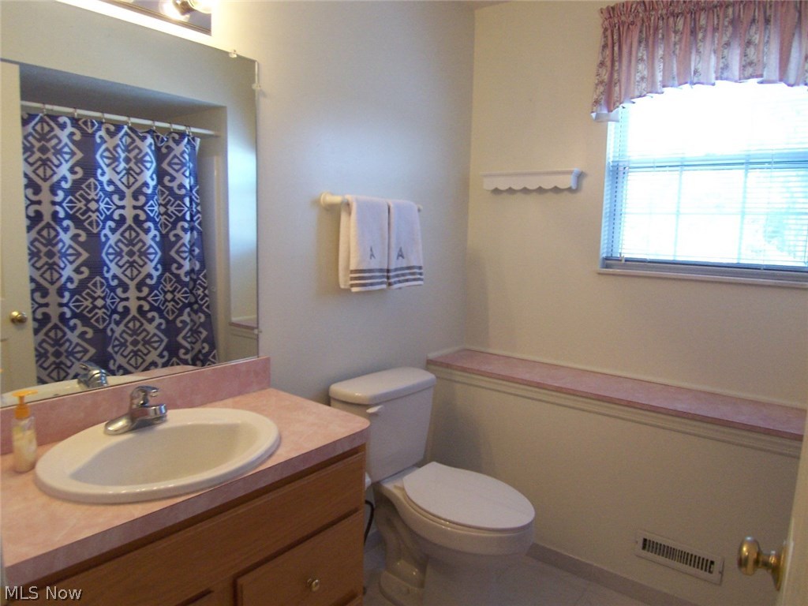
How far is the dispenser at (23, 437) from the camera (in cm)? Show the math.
Edge pixels: (22, 391), (26, 472)
Actual span ≈ 17.2 cm
Span in the image = √((26 − 22)² + (472 − 391)²) = 81 px
Focal length ≈ 540 px
Depth = focal length × actual span / span in the image = 540 × 17.2 / 81 = 114.7 cm
